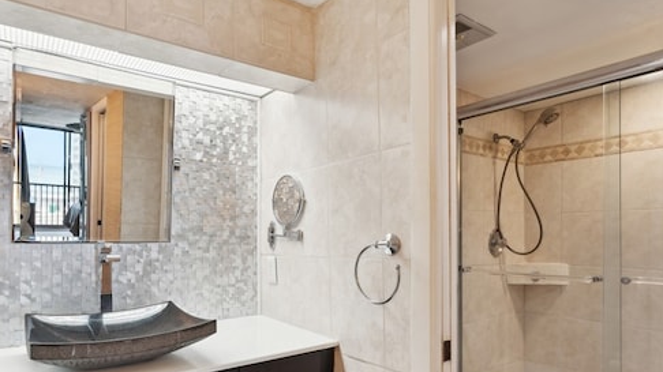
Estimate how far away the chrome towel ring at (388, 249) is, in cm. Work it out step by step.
Opposite edges: (386, 233), (386, 304)
Real span ≈ 23.8 cm
Span in pixels = 304 − 233 = 71 px
Focal length ≈ 400 px
Depth = focal length × real span / span in pixels = 400 × 23.8 / 71 = 134.1 cm
